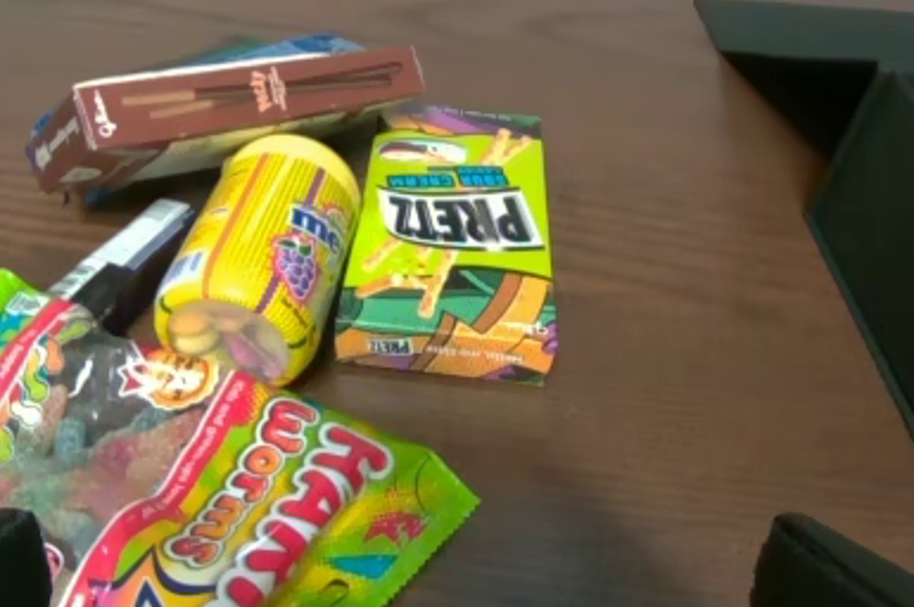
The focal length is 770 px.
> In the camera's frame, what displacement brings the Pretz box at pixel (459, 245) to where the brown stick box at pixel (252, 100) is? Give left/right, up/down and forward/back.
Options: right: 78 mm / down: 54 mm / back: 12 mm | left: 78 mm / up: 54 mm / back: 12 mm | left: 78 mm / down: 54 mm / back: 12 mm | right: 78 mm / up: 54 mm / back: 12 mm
left: 78 mm / up: 54 mm / back: 12 mm
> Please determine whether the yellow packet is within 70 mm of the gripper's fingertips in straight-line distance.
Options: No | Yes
No
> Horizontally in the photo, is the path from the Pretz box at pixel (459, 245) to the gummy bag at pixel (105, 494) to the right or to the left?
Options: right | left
left
